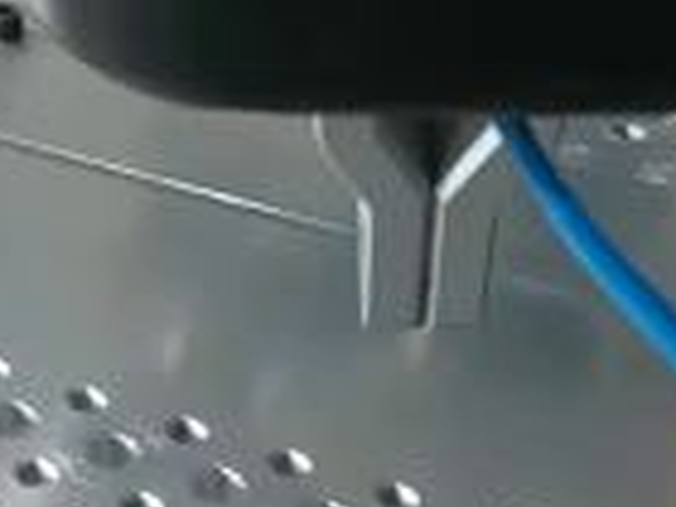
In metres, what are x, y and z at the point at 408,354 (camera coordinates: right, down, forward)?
(0.014, 0.020, 0.287)

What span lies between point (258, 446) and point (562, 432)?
5.7cm

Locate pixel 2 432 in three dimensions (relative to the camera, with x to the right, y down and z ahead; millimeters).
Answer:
(-60, 32, 261)

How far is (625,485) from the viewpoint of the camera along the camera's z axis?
0.870 ft

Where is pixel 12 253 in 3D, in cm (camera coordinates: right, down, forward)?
(-6.7, 0.0, 30.1)

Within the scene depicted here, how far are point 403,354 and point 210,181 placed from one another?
0.223 ft

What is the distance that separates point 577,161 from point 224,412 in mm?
123

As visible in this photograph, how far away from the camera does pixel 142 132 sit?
340 millimetres

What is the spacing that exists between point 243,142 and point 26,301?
74 mm

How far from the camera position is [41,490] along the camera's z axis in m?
0.251

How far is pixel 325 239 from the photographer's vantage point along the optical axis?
0.315 meters

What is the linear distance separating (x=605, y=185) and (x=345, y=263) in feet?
0.235

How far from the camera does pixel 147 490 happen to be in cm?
25.4

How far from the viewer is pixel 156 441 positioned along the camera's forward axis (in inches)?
10.36

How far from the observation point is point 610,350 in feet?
0.968

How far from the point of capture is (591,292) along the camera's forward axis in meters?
0.309

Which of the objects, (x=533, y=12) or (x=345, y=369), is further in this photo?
(x=345, y=369)

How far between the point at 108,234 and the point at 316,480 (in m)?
0.081

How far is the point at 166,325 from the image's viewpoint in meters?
0.288
